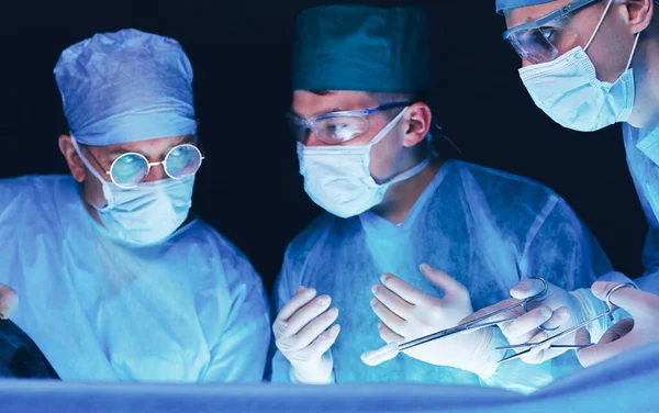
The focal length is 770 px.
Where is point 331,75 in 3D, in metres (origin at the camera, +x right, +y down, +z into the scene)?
(0.00, -0.39, 2.27)

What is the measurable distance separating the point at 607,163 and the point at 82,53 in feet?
5.55

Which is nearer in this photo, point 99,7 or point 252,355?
point 252,355

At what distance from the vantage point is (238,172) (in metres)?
2.73

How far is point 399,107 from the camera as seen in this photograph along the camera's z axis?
2289 mm

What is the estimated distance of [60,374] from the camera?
7.13 feet

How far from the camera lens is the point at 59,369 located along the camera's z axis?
2176 millimetres

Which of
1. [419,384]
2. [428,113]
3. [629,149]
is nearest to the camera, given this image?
[419,384]

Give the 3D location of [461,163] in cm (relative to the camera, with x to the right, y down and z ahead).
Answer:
(41, -13, 236)

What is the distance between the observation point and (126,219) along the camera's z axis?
7.38ft

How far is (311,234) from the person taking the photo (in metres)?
2.45

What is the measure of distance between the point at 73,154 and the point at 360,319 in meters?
1.00

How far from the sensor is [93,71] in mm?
2270

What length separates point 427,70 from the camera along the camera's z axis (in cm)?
241

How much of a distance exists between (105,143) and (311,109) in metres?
0.61

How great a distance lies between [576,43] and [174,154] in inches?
45.5

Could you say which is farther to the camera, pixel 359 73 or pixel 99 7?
pixel 99 7

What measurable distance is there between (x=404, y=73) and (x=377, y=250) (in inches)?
21.3

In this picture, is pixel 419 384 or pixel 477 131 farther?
pixel 477 131

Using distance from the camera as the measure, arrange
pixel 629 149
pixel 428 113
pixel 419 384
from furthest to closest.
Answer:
pixel 428 113 > pixel 629 149 > pixel 419 384

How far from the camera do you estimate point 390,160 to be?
2266 mm

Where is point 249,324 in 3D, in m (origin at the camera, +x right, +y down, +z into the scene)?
(-0.24, 0.35, 2.29)

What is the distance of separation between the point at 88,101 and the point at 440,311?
1189mm
